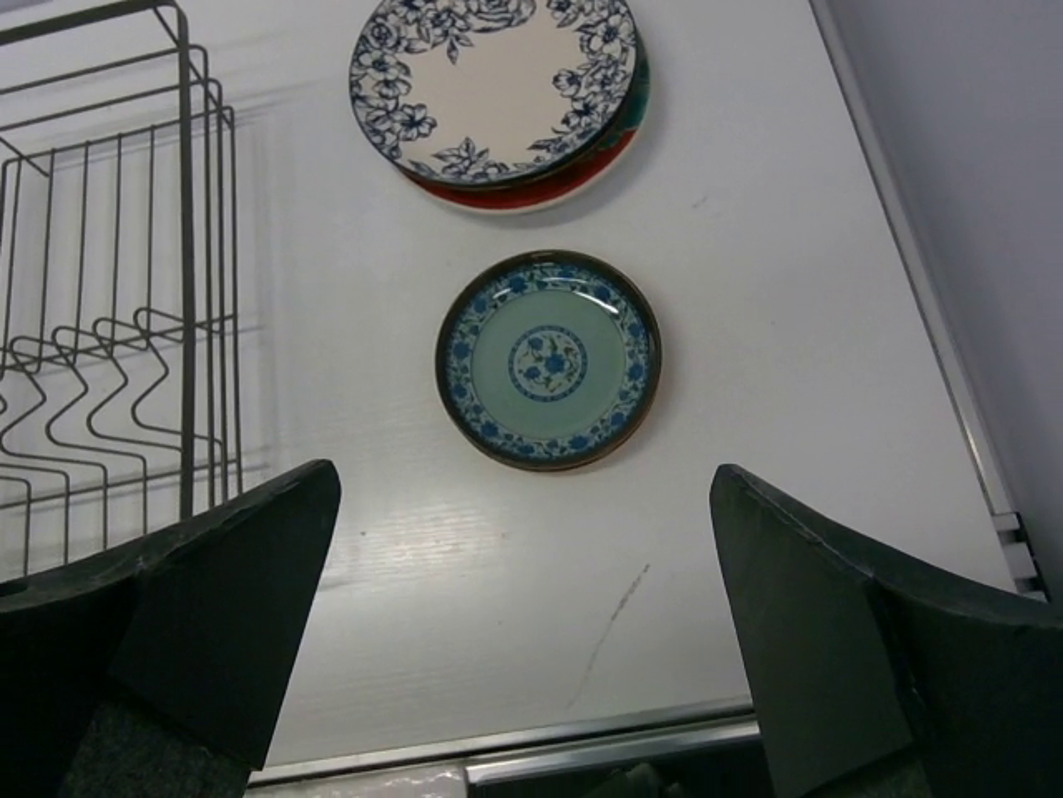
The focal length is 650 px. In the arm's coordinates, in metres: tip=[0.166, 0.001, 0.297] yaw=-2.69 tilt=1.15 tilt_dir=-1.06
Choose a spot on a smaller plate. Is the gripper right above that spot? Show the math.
Smaller plate: at (548, 349)
Spot straight below the gripper: (607, 544)
Gap right in the image ≈ -0.036 m
Gap up in the image ≈ 0.130 m
Image right, in the arm's axes = (cos(yaw), sin(yaw)) = (cos(-2.69), sin(-2.69)) = (-0.900, -0.436)
Image up, in the arm's axes = (-sin(yaw), cos(yaw)) = (0.436, -0.900)
Move = gap right * image right + gap up * image up = -0.036 * (-0.900, -0.436) + 0.130 * (0.436, -0.900) = (0.089, -0.101) m
Goal = tip + move = (0.166, 0.001) + (0.089, -0.101) = (0.255, -0.100) m
Distance to move = sqrt(0.089^2 + (-0.101)^2) = 0.135 m
Lined up (within 0.02 m)? 0.135 >= 0.02, so no
